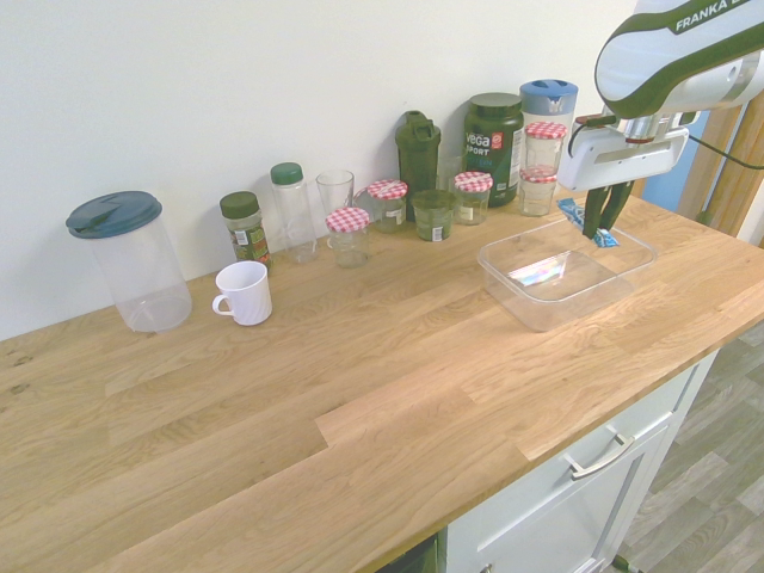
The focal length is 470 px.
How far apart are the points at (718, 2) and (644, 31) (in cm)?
6.9
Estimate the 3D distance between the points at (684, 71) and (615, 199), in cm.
29.6
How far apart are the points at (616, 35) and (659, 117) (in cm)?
15.9
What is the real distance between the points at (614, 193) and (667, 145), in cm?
9.3
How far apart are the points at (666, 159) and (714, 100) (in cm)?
19.7
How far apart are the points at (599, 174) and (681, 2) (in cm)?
20.6
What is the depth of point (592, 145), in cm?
60.5
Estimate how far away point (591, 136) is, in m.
0.608
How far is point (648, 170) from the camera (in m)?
0.675
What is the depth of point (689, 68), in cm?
42.1
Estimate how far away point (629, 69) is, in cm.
46.5
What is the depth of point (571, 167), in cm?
62.5
